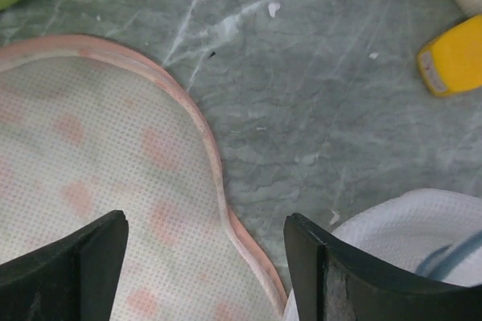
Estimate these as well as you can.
### Do you see a yellow block anywhere?
yes

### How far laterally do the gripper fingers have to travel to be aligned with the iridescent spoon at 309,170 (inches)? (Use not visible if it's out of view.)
not visible

